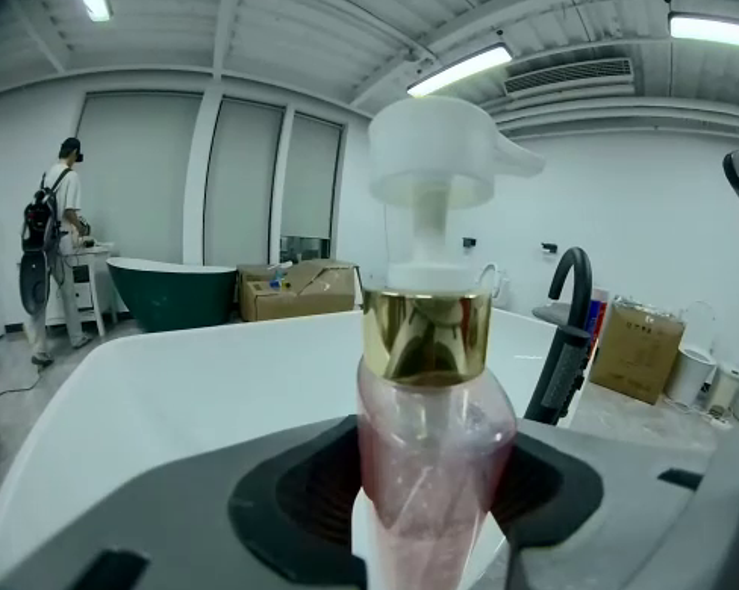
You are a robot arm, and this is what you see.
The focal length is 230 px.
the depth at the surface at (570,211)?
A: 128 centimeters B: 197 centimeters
B: 197 centimeters
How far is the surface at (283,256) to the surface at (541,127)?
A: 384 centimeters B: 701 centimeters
A: 384 centimeters
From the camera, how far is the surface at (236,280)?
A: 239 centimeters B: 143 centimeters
A: 239 centimeters
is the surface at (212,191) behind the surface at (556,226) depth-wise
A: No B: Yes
B: Yes
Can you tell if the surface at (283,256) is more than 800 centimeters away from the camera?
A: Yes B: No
B: No
